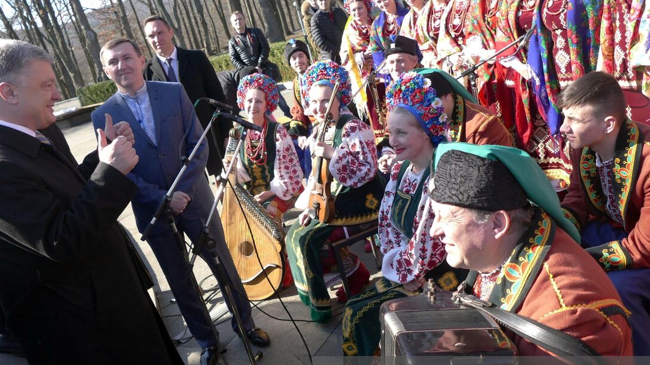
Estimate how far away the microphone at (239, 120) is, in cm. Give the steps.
Opposite edges: (218, 112), (261, 130)
Actual size across the line of sight ≈ 22.8 cm
Size in pixels = sqrt((261 - 218)^2 + (130 - 112)^2) = 47 px
Focal length ≈ 540 px
Depth = focal length * actual size / size in pixels = 540 * 22.8 / 47 = 262.0 cm
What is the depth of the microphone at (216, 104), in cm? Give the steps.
Opposite edges: (198, 99), (232, 108)
Actual size across the line of sight ≈ 18.2 cm
Size in pixels = sqrt((232 - 198)^2 + (108 - 99)^2) = 35 px
Depth = focal length * actual size / size in pixels = 540 * 18.2 / 35 = 280.8 cm
